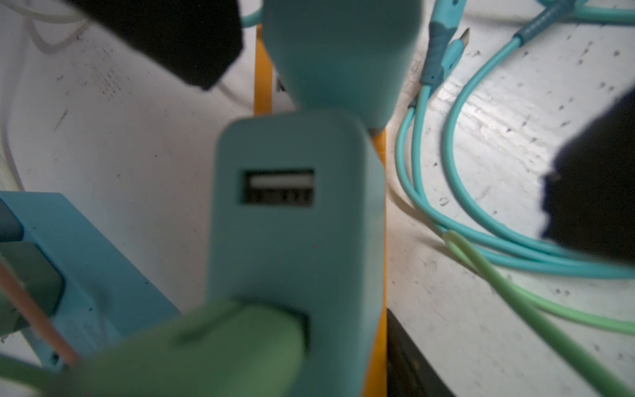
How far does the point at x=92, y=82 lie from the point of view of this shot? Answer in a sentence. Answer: The distance from the camera to the point at x=92, y=82 is 161 millimeters.
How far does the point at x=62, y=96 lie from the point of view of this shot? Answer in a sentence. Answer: The distance from the camera to the point at x=62, y=96 is 170 millimeters.
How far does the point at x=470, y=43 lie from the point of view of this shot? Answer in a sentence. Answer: The distance from the camera to the point at x=470, y=43 is 93 millimeters.
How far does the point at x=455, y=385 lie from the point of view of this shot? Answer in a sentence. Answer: The distance from the camera to the point at x=455, y=385 is 88 millimeters.
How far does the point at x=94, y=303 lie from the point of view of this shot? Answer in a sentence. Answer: The distance from the camera to the point at x=94, y=303 is 115 millimeters.
